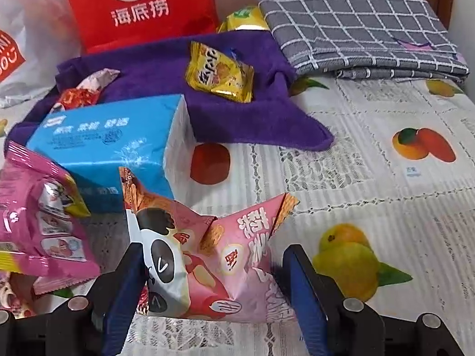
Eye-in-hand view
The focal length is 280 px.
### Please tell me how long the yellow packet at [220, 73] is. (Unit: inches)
I make the yellow packet at [220, 73] about 3.1 in.

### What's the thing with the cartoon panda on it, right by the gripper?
A pink and red packet

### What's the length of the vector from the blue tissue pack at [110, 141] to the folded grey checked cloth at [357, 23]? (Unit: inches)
About 15.8 in apart.

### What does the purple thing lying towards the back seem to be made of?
Fabric

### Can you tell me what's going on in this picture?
A dark two-fingered gripper is at a colourful panda packet on a table with a fruit-patterned covering. Around it are other bright packets, a blue pack with white writing, a purple cloth and a folded grey checked cloth.

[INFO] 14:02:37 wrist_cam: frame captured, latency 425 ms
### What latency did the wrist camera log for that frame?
425 ms

